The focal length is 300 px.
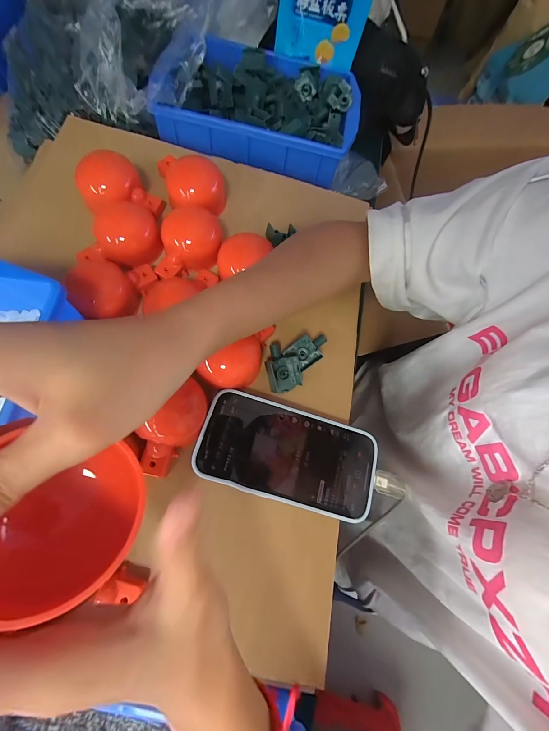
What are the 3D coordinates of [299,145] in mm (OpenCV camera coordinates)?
(28, -255, 336)

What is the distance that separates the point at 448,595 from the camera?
0.23 metres

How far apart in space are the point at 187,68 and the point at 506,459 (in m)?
0.48

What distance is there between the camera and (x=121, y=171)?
0.949 feet

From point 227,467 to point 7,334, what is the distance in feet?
0.57

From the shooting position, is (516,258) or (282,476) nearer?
(516,258)

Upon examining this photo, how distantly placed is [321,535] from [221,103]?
0.52 metres

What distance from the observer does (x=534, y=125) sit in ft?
2.00

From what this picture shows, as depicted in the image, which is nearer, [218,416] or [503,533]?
[503,533]

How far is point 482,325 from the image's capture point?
9.24 inches

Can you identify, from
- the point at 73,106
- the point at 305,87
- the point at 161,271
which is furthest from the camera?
the point at 305,87

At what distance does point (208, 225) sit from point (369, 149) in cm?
38.6

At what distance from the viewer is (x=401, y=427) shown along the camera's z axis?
326 mm

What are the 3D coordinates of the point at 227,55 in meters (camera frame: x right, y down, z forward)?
(-0.063, -0.409, 0.377)

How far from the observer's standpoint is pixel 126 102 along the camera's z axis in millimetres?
323

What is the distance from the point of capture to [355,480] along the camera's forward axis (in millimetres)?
252

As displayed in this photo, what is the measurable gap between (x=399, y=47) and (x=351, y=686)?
141.8cm

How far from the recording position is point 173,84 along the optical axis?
34.3 centimetres

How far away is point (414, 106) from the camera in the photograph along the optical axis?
1.510 ft

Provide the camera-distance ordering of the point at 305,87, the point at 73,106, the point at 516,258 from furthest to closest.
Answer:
the point at 305,87
the point at 73,106
the point at 516,258

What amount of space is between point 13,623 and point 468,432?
262 millimetres

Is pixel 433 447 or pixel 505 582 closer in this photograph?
pixel 505 582

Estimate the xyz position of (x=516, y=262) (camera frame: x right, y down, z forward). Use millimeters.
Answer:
(157, -67, 193)
